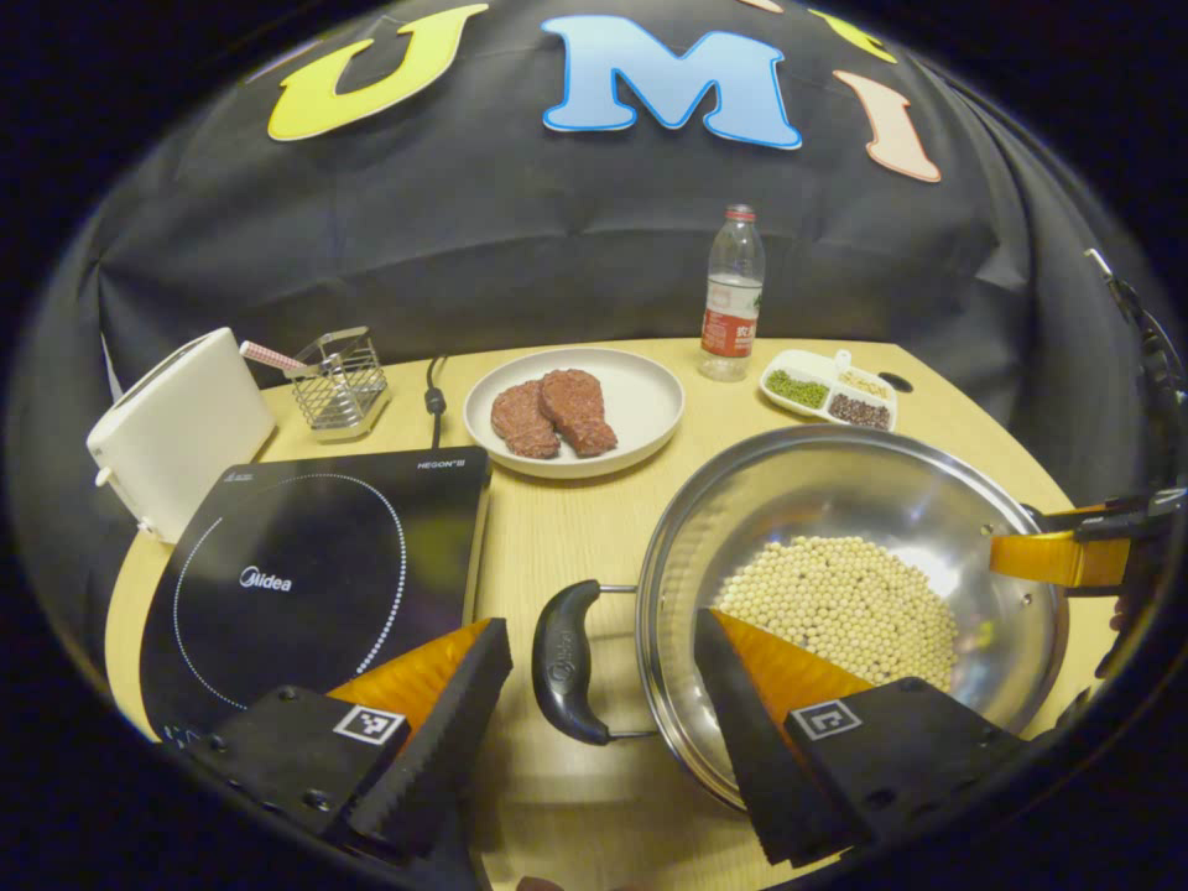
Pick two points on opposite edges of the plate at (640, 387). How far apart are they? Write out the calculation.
Real size ≈ 21.4 cm
Edge pixels: (463, 412), (681, 412)
Apparent size = 681 − 463 = 218 px
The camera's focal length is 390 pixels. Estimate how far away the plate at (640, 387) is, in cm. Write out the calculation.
Distance = focal length × real size ÷ apparent size = 390 × 21.4 ÷ 218 = 38.3 cm
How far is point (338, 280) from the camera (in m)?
0.423
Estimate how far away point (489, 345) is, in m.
0.531
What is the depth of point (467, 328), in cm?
50.9
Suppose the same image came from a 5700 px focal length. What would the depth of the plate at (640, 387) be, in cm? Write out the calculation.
Distance = focal length × real size ÷ apparent size = 5700 × 21.4 ÷ 218 = 559.5 cm
